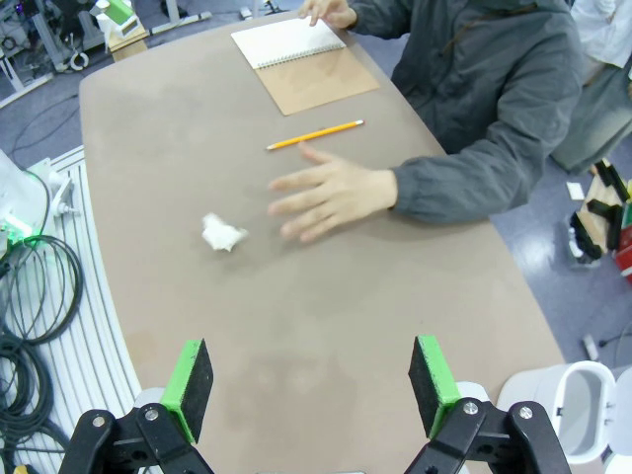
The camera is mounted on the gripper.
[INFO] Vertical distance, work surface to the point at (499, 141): 11 centimetres
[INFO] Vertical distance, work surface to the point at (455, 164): 10 centimetres
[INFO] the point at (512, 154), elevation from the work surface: 11 centimetres
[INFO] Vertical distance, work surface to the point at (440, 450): 39 centimetres
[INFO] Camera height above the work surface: 47 centimetres
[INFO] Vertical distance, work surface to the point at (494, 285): 0 centimetres
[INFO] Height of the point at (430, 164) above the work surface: 9 centimetres
